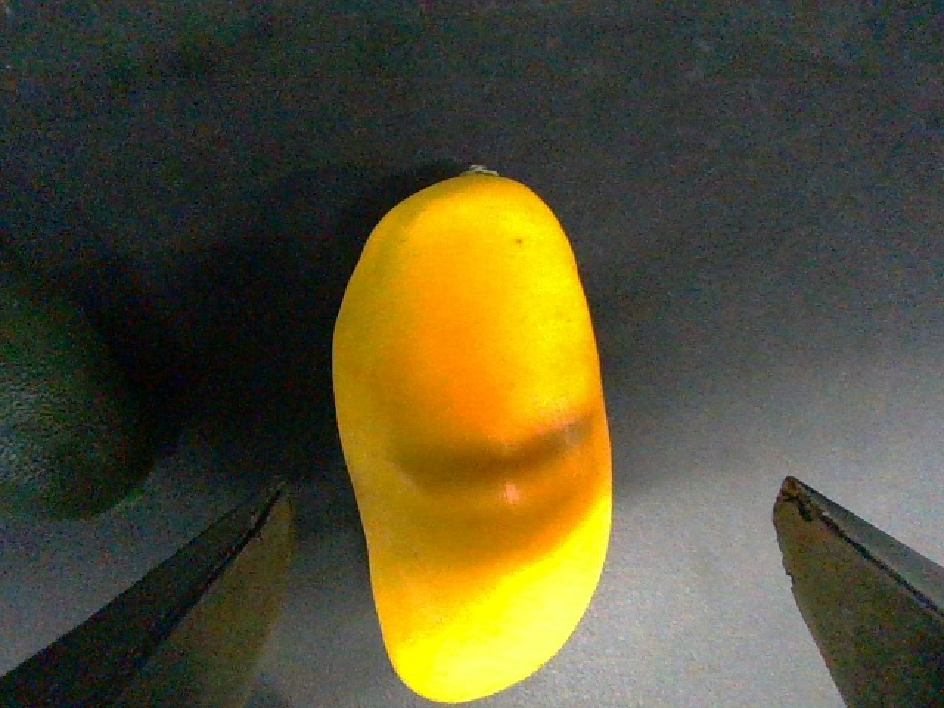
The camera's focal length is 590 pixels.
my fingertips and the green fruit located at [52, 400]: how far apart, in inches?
~3.9 inches
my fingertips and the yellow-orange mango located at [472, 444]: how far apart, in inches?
~0.6 inches
